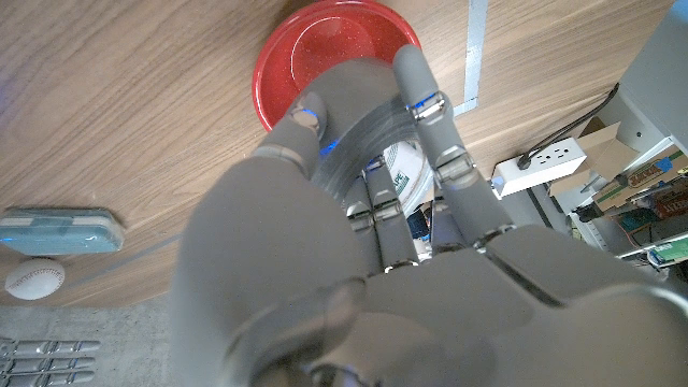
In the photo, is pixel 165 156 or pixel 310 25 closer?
pixel 310 25

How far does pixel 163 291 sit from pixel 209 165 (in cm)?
72.3

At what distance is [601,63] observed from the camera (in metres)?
0.325

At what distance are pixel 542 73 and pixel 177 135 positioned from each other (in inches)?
18.95

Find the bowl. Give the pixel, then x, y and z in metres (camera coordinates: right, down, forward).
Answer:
(321,48), at (-0.023, -0.143, 0.237)

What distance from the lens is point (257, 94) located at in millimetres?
211

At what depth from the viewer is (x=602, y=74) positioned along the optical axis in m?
0.343

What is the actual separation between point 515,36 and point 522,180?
30.4cm

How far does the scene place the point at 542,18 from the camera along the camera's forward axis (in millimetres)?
256

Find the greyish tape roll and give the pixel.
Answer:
(360, 135)

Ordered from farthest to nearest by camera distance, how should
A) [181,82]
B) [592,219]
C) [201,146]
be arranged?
[592,219] > [201,146] > [181,82]

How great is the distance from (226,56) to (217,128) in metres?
0.093

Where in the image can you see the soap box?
(54, 228)

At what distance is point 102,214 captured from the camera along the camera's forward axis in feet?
1.242

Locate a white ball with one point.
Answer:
(31, 276)

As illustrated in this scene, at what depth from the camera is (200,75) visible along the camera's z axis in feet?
0.789

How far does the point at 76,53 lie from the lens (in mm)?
206

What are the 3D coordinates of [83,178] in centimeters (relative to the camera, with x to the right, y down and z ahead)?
(-35.8, -3.3, 32.6)

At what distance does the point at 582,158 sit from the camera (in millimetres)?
454

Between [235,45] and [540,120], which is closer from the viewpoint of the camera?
[235,45]

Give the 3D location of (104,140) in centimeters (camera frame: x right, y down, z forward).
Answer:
(-28.4, -7.1, 28.1)
